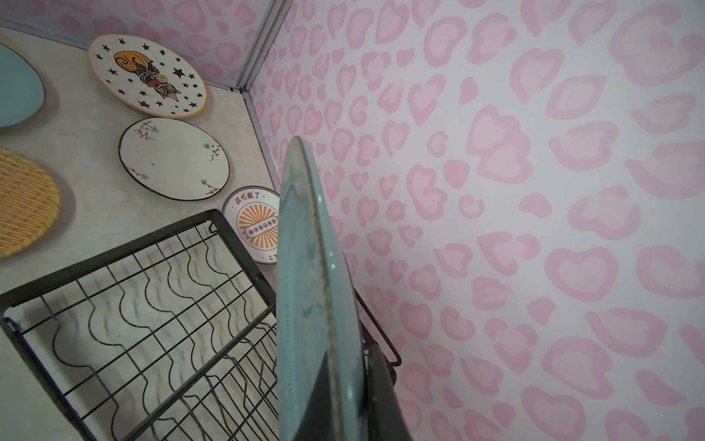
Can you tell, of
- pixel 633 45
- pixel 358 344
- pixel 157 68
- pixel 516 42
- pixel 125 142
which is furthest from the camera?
pixel 157 68

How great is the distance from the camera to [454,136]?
41.7 cm

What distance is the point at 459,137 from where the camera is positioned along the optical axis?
0.41m

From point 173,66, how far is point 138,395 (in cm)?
68.1

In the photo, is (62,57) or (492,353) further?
(62,57)

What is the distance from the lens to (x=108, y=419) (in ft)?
1.08

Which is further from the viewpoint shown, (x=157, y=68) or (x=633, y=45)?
(x=157, y=68)

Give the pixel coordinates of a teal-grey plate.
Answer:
(313,267)

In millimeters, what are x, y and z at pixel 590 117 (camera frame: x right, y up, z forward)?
(303, 124, 312)

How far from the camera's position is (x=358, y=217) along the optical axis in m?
0.56

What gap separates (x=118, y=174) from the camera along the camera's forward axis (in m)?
0.47

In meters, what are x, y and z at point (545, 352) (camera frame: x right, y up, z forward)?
(0.281, -0.176, 0.355)

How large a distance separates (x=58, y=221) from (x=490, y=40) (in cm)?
72.1

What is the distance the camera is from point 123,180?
18.49 inches

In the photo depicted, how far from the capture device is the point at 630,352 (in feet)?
0.99

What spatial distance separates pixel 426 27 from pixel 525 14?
0.15m

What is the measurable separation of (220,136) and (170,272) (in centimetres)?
36.8

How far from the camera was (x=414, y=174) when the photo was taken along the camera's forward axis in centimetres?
46.8
